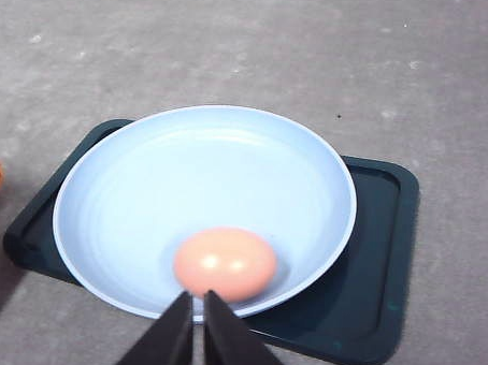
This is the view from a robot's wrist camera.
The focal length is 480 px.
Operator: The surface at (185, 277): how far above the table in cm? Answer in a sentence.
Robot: Measured up from the table, the surface at (185, 277) is at 3.5 centimetres.
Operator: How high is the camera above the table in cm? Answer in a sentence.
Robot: The camera is 26.0 centimetres above the table.
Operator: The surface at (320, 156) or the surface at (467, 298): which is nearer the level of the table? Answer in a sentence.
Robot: Of the surface at (320, 156) and the surface at (467, 298), the surface at (467, 298) is lower.
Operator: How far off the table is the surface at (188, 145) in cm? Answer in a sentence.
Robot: Relative to the table, the height of the surface at (188, 145) is 1.5 centimetres.
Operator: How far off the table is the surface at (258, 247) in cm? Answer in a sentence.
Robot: The surface at (258, 247) is 4.1 centimetres above the table.
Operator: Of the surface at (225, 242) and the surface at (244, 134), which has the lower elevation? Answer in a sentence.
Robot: Of the surface at (225, 242) and the surface at (244, 134), the surface at (244, 134) is lower.
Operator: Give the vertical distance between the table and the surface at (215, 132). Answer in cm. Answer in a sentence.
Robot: Relative to the table, the height of the surface at (215, 132) is 2.0 centimetres.
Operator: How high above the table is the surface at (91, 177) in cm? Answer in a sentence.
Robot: Measured up from the table, the surface at (91, 177) is at 2.3 centimetres.
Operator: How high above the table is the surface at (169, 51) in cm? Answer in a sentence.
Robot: The surface at (169, 51) is 0.0 centimetres above the table.
